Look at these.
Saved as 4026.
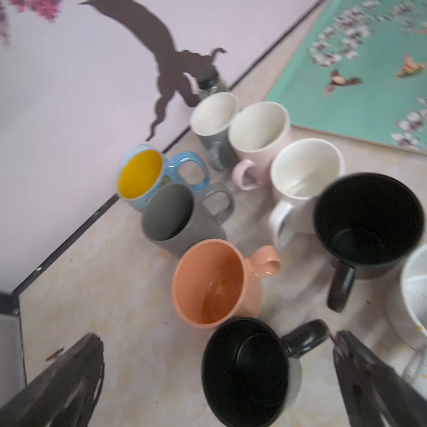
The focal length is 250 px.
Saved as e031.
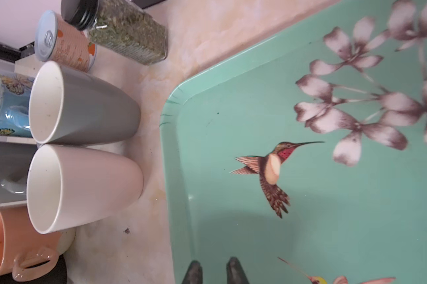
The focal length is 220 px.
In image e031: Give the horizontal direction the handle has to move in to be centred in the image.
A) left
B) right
B
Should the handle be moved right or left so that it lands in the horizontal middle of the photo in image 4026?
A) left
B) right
A
